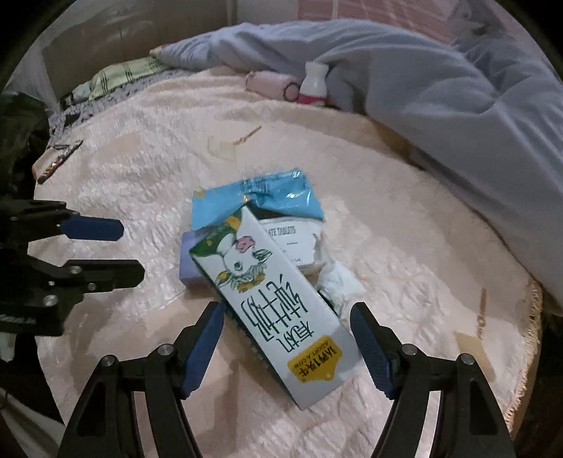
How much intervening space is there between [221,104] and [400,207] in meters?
0.379

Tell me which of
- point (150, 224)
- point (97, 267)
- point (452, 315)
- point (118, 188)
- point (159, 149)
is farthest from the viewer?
point (159, 149)

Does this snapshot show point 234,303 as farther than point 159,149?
No

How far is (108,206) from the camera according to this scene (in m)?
0.208

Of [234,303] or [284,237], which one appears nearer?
[234,303]

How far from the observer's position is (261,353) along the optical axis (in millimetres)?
103

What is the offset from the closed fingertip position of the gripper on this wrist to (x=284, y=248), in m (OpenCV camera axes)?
(0.000, -0.036, 0.042)

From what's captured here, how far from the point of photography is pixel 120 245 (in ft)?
0.594

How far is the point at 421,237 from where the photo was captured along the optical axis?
191mm

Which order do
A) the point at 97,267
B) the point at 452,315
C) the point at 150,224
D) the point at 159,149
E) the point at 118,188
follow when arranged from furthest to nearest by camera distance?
the point at 159,149
the point at 118,188
the point at 150,224
the point at 452,315
the point at 97,267

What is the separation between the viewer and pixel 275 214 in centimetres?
18.7

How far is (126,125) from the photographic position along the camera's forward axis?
331mm

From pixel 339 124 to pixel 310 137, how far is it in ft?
0.165

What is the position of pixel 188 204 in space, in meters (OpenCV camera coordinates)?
(-0.103, -0.048, 0.216)

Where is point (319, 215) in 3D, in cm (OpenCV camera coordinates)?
(3.1, -2.9, 18.2)

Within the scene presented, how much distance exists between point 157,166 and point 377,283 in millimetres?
306

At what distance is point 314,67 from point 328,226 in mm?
287

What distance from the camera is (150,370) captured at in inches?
2.31

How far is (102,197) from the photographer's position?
0.215 m

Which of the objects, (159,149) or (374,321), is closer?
(374,321)

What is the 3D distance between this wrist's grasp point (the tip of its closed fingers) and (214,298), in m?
0.066

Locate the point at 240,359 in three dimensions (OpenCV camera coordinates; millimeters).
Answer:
(-29, 76, 134)

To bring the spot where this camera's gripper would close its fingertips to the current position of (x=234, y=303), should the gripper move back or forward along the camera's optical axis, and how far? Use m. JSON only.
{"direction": "back", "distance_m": 0.019}

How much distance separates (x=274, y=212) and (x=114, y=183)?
24.6 cm

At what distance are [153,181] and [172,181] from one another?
0.029 meters

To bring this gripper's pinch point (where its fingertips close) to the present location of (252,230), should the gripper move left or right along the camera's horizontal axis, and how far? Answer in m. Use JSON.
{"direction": "left", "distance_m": 0.019}

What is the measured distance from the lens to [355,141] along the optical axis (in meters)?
0.281
